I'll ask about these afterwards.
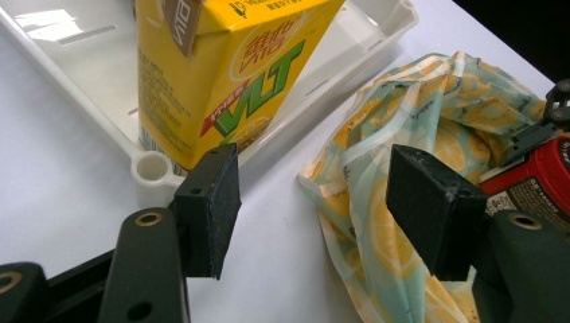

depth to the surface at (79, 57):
17.7cm
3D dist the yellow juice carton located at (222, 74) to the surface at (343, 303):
14.3cm
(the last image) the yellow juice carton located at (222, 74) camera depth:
9.4cm
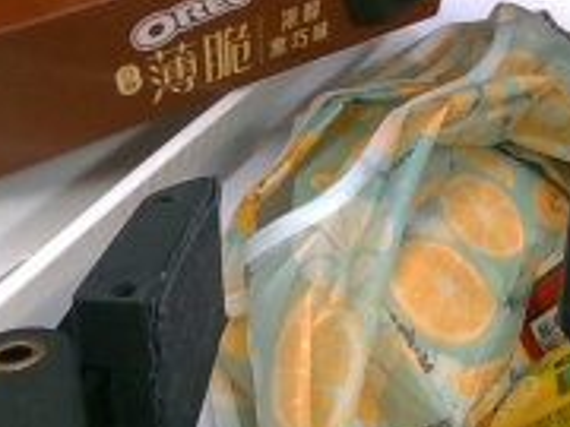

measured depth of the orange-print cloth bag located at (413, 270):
28.6cm
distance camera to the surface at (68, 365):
7.0cm
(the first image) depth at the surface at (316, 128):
22.4cm
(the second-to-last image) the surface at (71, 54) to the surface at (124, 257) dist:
17.6cm
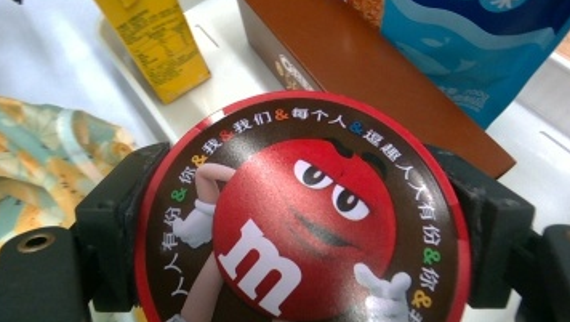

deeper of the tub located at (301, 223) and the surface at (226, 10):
The surface at (226, 10)
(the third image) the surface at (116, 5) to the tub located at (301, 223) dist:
16.6cm
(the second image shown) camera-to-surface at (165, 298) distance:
7.6cm
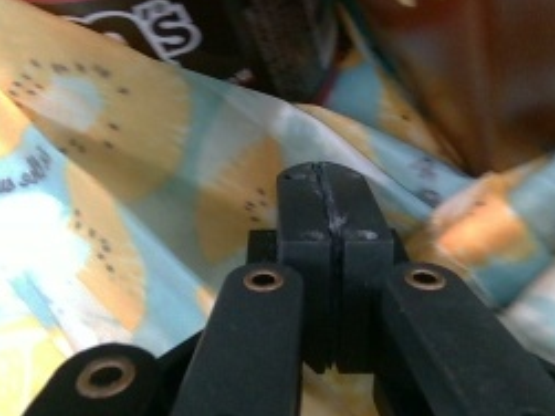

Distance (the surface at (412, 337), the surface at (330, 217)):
2.7cm
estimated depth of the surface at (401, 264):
7.6cm
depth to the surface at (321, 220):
8.2cm
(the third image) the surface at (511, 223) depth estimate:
6.9cm
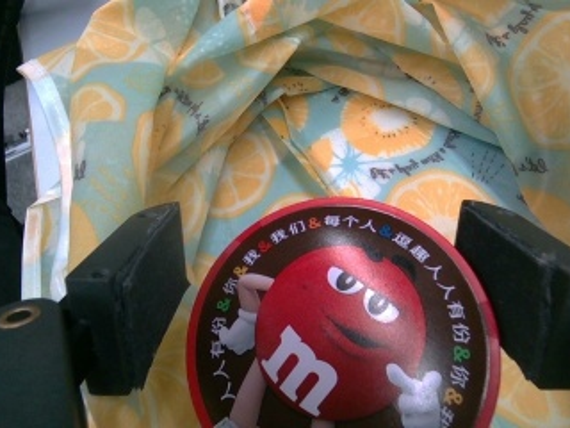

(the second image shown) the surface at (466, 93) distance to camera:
25.9cm
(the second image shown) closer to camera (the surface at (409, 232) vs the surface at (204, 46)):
The surface at (204, 46)
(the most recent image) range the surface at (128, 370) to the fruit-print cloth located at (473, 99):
16.4cm
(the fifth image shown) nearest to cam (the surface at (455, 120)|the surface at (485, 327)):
The surface at (485, 327)
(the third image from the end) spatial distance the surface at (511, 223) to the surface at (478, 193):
0.8cm
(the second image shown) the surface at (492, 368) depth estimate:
27.2cm
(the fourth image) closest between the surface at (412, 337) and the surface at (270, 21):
The surface at (412, 337)
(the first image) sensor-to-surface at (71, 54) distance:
17.6cm
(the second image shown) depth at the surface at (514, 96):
29.9cm
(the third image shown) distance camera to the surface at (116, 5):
17.4cm
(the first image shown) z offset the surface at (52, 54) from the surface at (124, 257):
11.6cm
